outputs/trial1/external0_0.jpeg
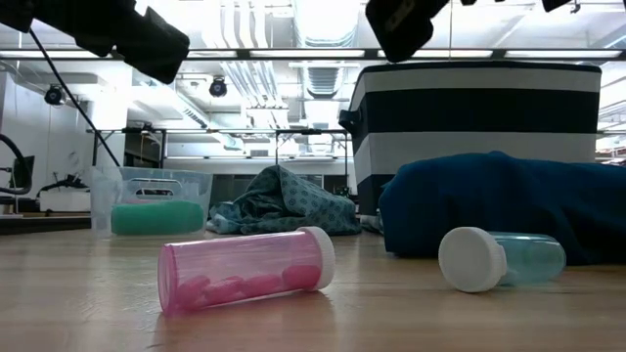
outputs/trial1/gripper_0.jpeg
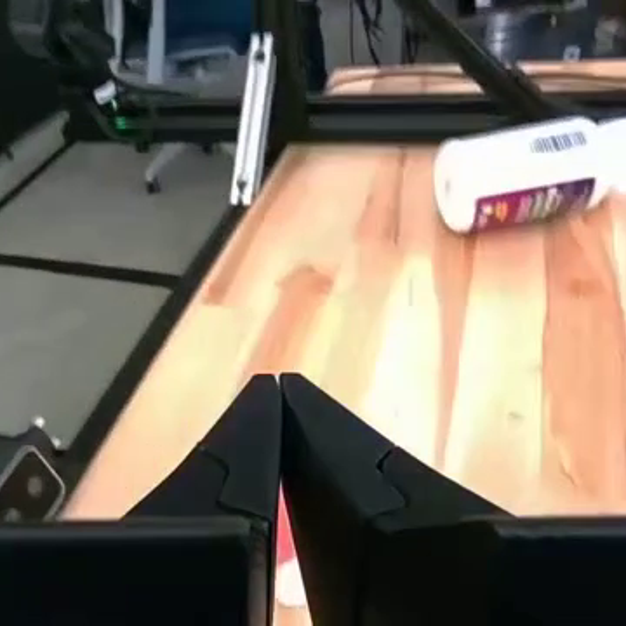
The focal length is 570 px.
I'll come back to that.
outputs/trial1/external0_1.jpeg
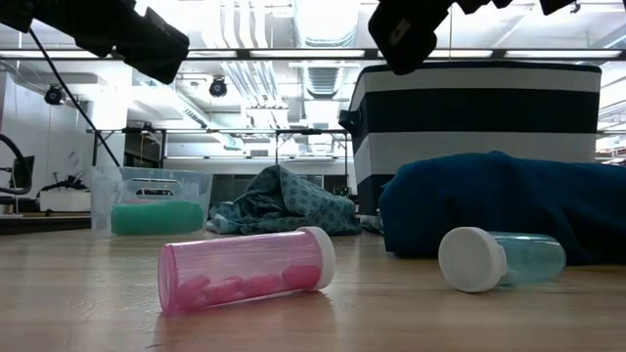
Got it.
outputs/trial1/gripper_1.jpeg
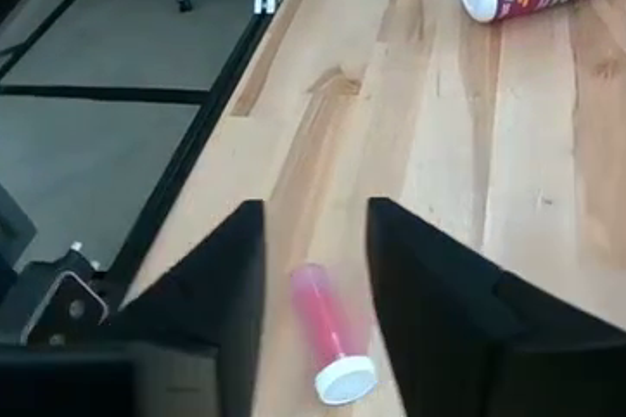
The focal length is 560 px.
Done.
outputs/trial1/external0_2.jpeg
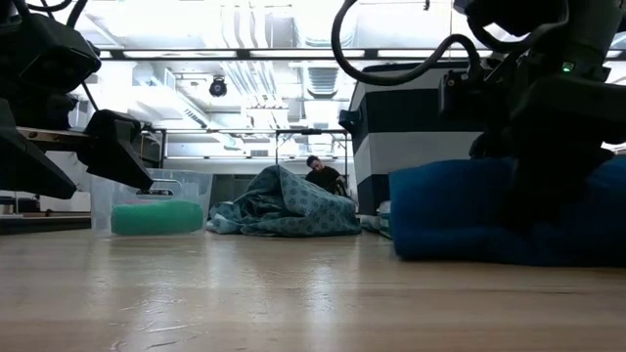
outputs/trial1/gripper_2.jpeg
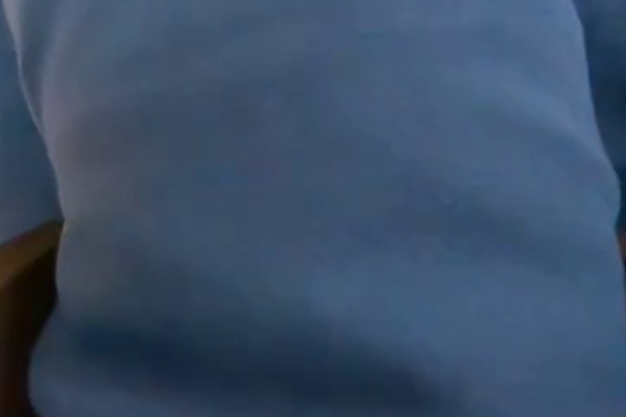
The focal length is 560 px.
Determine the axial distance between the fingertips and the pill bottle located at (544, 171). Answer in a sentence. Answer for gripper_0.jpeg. Counting only the direction the gripper points, the pill bottle located at (544, 171) is ahead of the jaw tips by 28.8 cm.
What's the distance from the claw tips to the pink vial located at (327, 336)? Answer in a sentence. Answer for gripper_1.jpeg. The straight-line distance between the gripper tips and the pink vial located at (327, 336) is 16.5 cm.
